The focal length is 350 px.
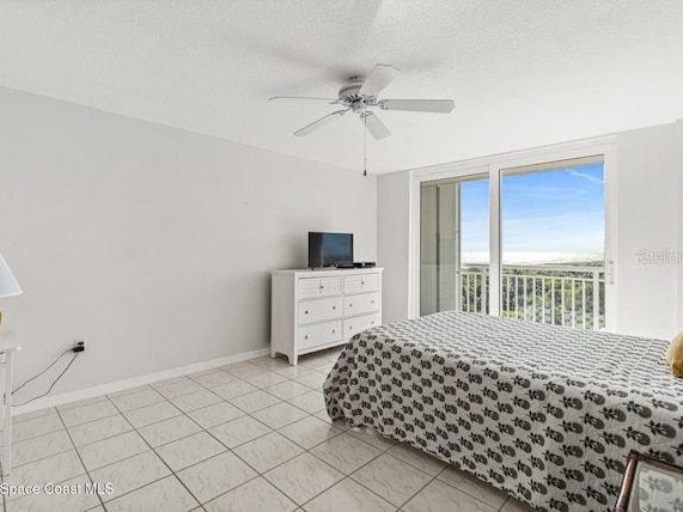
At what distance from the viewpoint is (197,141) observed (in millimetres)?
3402

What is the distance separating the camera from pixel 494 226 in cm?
420

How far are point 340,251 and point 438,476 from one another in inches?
111

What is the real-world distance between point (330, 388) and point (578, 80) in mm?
2656

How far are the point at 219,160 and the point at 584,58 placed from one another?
3.05 m

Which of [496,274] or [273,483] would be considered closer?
[273,483]

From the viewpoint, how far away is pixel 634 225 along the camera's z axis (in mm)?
3305

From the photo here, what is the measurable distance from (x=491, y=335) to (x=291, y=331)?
201cm

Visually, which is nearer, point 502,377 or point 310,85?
point 502,377

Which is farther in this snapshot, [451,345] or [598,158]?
[598,158]

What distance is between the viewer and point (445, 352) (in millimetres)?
2047

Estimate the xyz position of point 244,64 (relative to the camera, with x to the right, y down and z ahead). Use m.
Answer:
(-0.59, -1.17, 2.13)

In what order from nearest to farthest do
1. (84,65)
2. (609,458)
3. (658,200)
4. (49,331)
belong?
1. (609,458)
2. (84,65)
3. (49,331)
4. (658,200)

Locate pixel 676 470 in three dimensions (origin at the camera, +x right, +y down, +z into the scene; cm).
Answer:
(115, 74, 124)

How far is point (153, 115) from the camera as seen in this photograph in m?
2.96

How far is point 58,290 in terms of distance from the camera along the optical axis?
2644 millimetres

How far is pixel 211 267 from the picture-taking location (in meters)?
3.52

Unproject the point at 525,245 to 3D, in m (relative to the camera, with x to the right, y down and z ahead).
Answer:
(2.13, -0.12, 4.13)

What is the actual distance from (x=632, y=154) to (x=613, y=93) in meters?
1.10

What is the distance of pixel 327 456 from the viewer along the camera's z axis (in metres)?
2.08

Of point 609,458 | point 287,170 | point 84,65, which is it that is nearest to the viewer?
point 609,458

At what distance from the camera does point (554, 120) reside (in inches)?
120

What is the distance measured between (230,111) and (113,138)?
1014 millimetres
